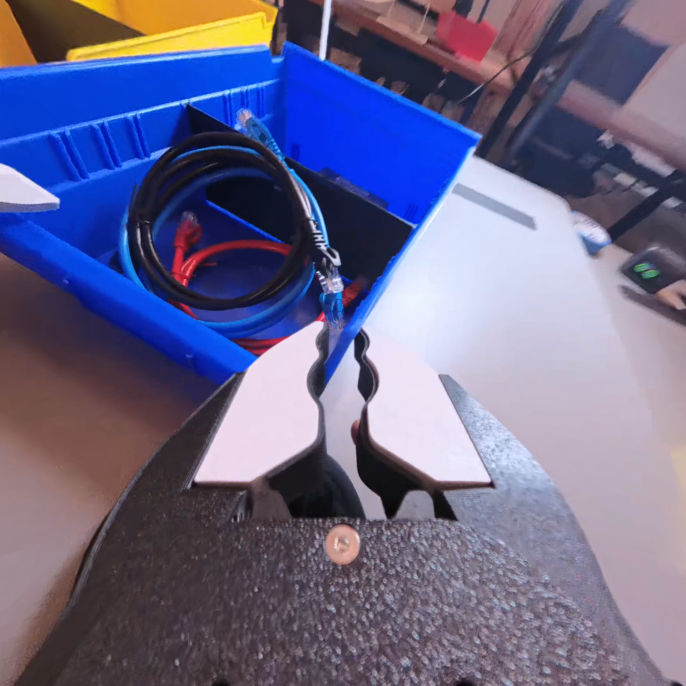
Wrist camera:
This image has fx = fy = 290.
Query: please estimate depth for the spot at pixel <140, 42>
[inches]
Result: 8.1 in
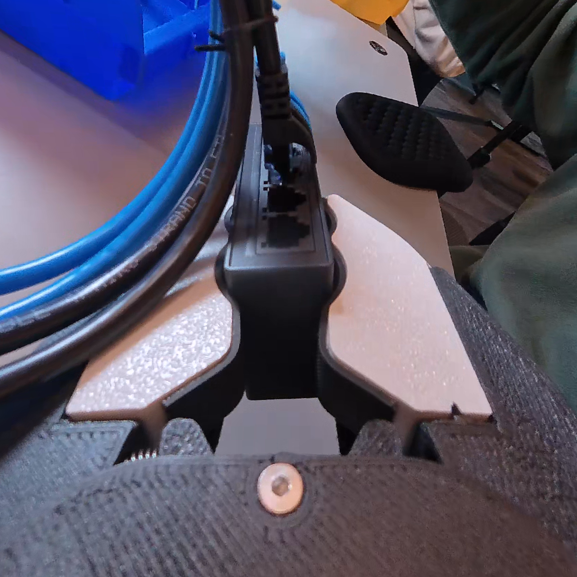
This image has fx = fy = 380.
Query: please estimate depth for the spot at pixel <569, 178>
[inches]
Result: 12.3 in
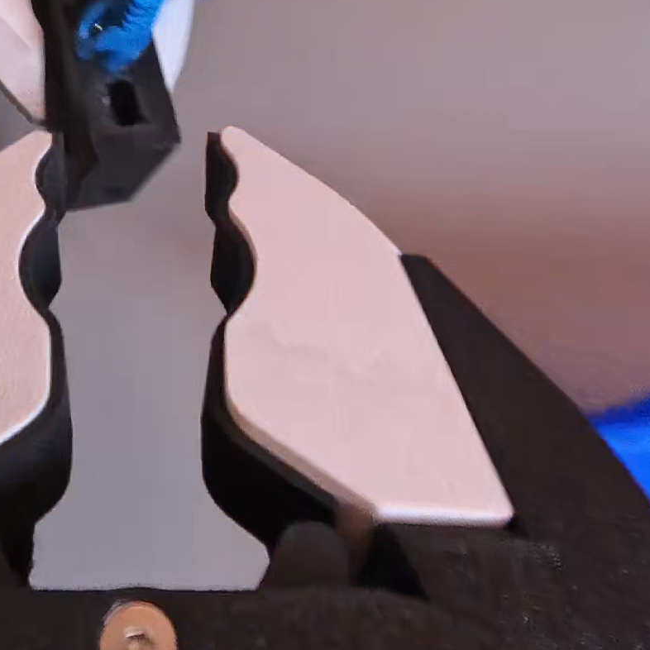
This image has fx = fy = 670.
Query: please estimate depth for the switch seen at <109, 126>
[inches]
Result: 6.1 in
